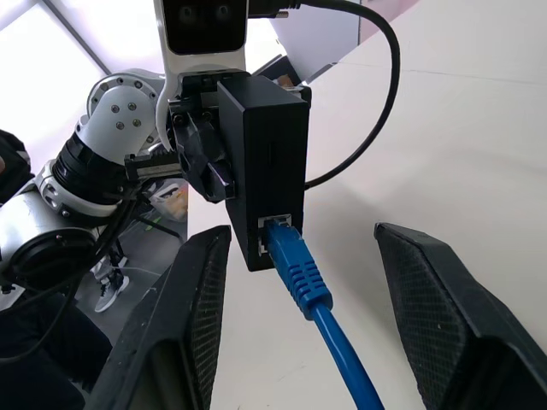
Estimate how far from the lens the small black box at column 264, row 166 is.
approx. 10.7 centimeters

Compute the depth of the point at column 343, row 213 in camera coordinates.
approx. 30.0 centimeters

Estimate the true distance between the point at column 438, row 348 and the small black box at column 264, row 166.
approx. 6.7 centimeters

